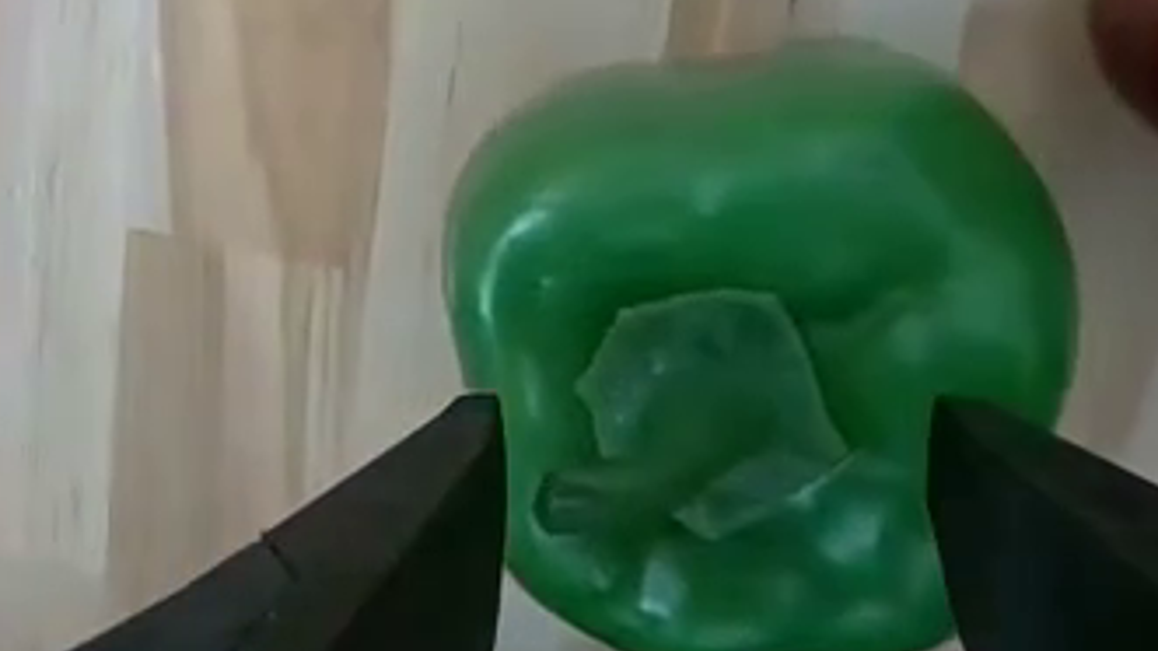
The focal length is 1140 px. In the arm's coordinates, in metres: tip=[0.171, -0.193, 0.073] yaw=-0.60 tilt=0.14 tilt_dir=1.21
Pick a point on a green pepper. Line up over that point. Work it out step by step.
Green pepper: pixel (760, 264)
Spot straight below the gripper: (719, 412)
Offset right in the picture ≈ 0.004 m
Offset up in the picture ≈ 0.015 m
Picture right, in the arm's axes = (cos(yaw), sin(yaw)) = (cos(-0.60), sin(-0.60)) = (0.825, -0.565)
Picture up, in the arm's axes = (-sin(yaw), cos(yaw)) = (0.565, 0.825)
Move = offset right × picture right + offset up × picture up = 0.004 × (0.825, -0.565) + 0.015 × (0.565, 0.825) = (0.012, 0.010) m
New position = tip + move = (0.171, -0.193) + (0.012, 0.010) = (0.183, -0.183) m
Length of the move = √(0.012² + 0.010²) = 0.016 m
Lined up already (within 0.02 m)? 0.016 < 0.02, so yes
